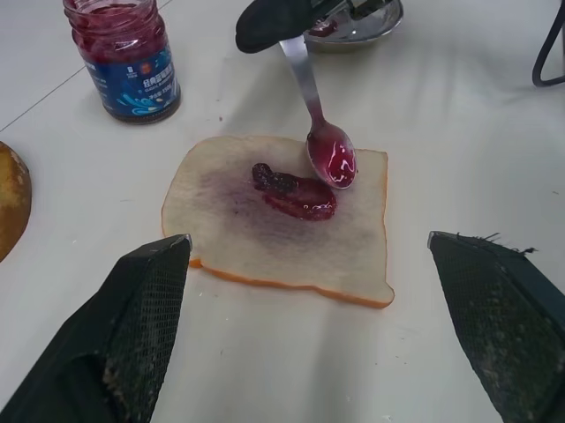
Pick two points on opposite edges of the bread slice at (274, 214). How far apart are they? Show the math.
True size ≈ 13.3 cm
Edge pixels: (164, 199), (385, 230)
Size in the image = √((385 - 164)² + (230 - 199)²) = 223 px
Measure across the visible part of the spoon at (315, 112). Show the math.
True size ≈ 8.6 cm
Edge pixels: (286, 40), (345, 187)
Size in the image = √((345 - 286)² + (187 - 40)²) = 158 px
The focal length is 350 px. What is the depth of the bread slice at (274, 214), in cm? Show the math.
Distance from the camera = focal length × true size / size in the image = 350 × 13.3 / 223 = 20.9 cm
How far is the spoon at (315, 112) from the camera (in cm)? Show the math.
Distance from the camera = focal length × true size / size in the image = 350 × 8.6 / 158 = 19.1 cm
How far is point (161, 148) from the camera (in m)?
0.250
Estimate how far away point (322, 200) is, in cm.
21.1
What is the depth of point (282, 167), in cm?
22.6
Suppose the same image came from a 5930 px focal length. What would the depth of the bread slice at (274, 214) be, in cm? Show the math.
Distance from the camera = focal length × true size / size in the image = 5930 × 13.3 / 223 = 353.7 cm
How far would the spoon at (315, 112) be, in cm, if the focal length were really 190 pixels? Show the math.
Distance from the camera = focal length × true size / size in the image = 190 × 8.6 / 158 = 10.3 cm
